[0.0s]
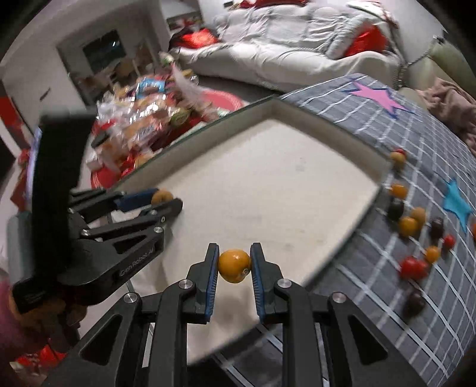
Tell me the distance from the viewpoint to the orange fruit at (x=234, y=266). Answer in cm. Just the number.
10.5

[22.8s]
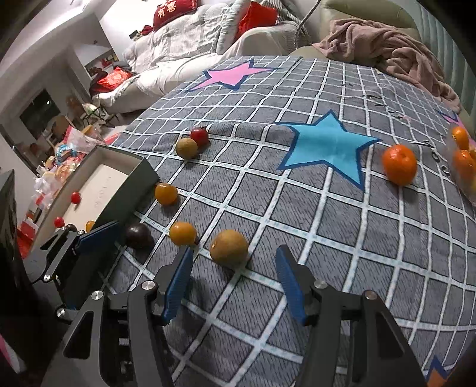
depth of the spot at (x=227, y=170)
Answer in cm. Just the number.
18.1

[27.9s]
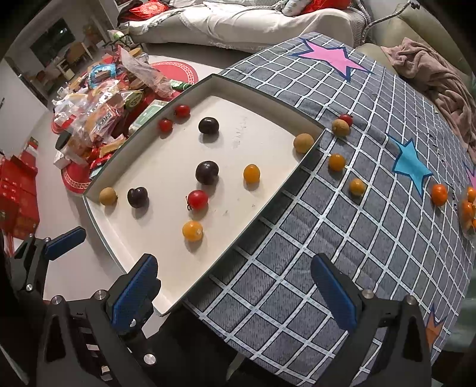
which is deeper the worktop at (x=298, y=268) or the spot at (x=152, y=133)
spot at (x=152, y=133)

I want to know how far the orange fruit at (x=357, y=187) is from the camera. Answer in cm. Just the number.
18.7

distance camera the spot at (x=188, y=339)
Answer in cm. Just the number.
22.6

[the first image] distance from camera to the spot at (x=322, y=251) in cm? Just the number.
14.6

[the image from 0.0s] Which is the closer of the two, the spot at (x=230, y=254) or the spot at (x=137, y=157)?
spot at (x=230, y=254)

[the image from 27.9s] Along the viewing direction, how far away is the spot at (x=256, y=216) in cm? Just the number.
18.6

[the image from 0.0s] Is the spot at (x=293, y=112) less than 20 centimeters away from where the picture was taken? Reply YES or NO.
NO

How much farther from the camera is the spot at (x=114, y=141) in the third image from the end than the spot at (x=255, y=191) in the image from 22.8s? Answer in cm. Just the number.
33.1

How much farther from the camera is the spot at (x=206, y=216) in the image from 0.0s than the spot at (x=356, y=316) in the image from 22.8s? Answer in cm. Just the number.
12.8

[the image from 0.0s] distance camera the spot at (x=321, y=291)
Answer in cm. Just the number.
12.9

